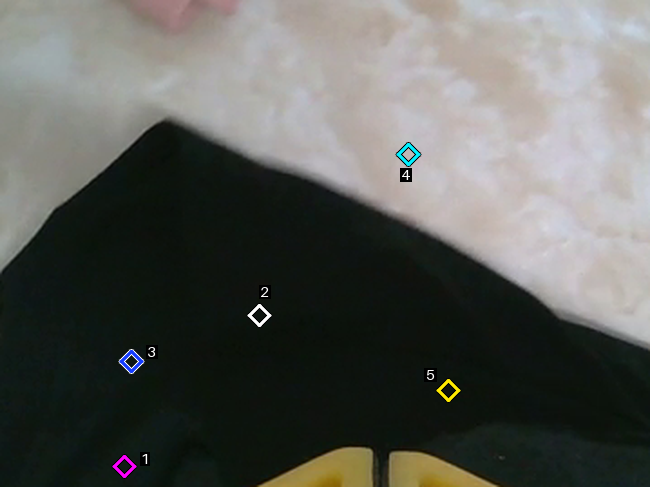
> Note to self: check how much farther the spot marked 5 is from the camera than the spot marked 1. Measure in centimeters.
Roughly 5.3 cm
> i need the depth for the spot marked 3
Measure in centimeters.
Roughly 28.0 cm
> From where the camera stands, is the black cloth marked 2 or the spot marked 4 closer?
The black cloth marked 2
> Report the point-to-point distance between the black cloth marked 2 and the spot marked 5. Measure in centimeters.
Roughly 9.2 cm
